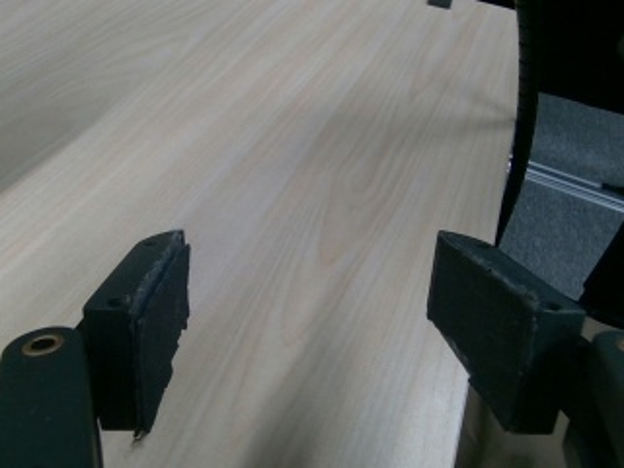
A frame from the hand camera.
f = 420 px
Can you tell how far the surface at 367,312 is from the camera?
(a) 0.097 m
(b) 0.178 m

(b)

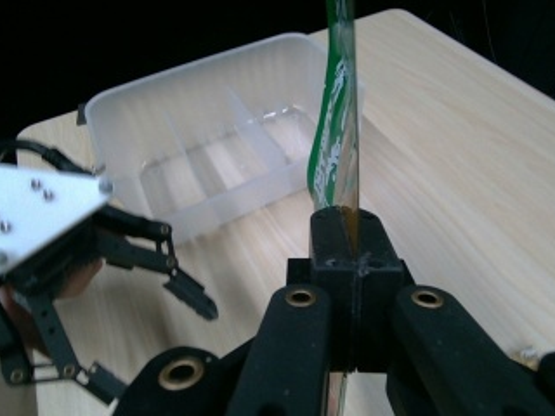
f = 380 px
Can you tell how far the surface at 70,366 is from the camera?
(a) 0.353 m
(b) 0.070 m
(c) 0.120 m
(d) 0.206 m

(d)

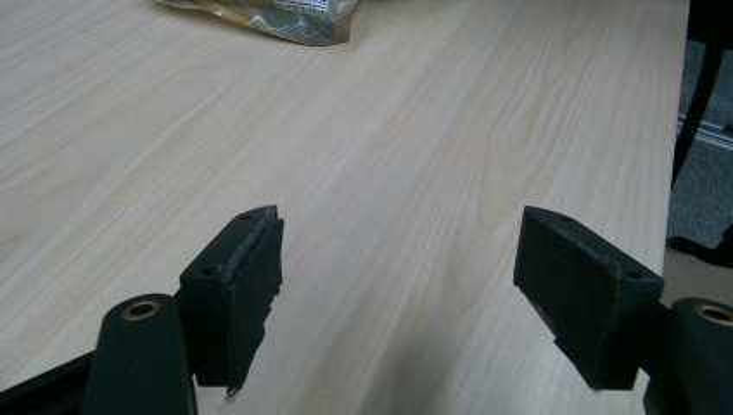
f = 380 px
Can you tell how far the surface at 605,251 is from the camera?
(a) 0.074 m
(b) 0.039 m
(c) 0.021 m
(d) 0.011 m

(a)

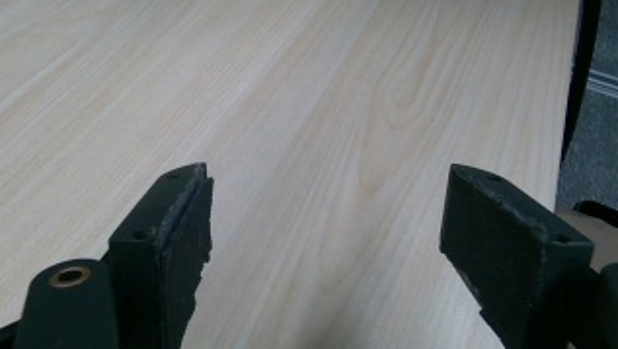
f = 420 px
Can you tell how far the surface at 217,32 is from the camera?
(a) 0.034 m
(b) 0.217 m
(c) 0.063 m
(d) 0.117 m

(b)

